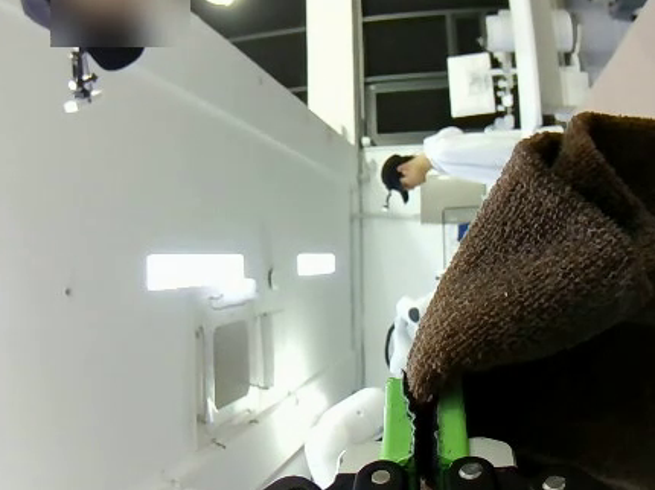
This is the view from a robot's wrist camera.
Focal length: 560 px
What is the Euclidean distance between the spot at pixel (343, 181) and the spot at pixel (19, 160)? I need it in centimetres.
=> 442 cm
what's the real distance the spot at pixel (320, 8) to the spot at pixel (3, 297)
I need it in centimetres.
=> 559 cm
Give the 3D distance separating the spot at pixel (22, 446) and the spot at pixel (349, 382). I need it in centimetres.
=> 417 cm
